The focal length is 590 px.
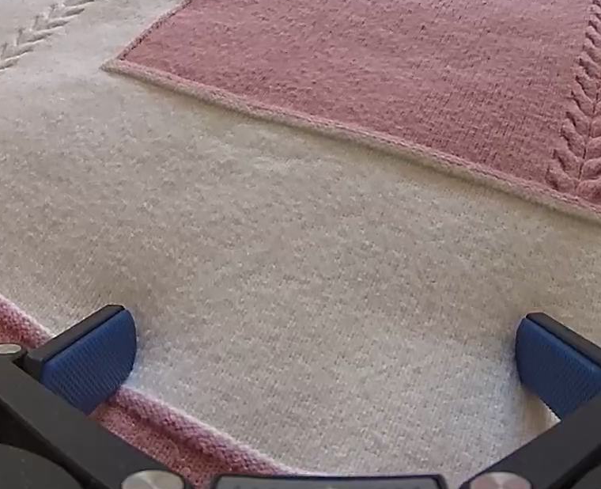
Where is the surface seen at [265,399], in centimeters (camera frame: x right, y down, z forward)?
(-0.9, 3.7, 13.7)

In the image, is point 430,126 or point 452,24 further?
point 452,24

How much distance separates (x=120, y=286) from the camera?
15.7cm

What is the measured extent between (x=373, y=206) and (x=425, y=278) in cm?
2.7

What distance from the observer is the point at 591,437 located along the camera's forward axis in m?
0.063

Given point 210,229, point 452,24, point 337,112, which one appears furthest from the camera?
point 452,24

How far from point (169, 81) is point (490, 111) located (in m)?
0.113

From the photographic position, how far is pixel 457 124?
18.5cm

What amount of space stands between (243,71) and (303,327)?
0.103 metres

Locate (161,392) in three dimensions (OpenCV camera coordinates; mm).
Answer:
(-34, 36, 138)

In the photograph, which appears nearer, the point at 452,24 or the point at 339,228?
the point at 339,228

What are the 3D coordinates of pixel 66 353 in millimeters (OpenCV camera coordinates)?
(-43, 21, 101)

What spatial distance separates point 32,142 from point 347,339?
0.127 meters

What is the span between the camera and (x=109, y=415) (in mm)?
134

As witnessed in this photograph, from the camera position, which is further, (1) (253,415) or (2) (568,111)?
(2) (568,111)

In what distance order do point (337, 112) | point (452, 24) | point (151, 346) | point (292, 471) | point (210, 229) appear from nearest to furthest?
point (292, 471) < point (151, 346) < point (210, 229) < point (337, 112) < point (452, 24)

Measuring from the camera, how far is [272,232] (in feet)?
0.543

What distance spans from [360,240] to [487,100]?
0.074 meters

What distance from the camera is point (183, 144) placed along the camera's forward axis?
0.187 metres

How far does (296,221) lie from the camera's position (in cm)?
16.7

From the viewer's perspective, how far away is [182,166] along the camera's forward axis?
182mm

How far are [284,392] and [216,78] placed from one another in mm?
118

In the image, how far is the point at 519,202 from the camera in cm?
16.7
